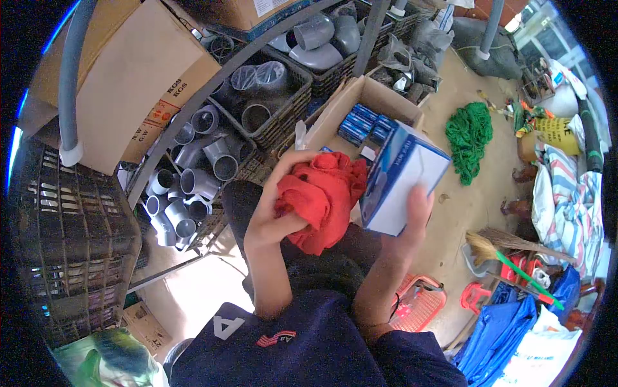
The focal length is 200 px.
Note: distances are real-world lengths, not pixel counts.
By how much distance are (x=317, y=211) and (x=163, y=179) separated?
75.9 centimetres

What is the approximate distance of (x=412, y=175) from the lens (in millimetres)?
150

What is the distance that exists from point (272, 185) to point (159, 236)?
0.794 metres

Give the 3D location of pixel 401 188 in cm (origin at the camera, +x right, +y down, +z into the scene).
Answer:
(7.4, -0.7, 15.8)

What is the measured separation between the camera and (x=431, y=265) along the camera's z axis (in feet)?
3.430

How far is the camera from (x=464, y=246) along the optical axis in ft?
3.346

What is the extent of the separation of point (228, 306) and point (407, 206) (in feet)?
1.150

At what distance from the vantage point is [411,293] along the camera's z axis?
3.252ft

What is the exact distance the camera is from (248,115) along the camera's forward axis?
71.4cm

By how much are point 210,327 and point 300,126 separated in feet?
2.265

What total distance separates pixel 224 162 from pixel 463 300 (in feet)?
5.498

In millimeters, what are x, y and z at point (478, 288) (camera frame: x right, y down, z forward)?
(1185, 660, 946)

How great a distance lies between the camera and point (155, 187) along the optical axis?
705mm

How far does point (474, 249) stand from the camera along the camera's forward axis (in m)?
1.004

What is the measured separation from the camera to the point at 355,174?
0.678 ft

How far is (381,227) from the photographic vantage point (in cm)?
18.7

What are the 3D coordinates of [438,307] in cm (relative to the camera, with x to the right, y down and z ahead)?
(69.3, 62.0, 82.3)
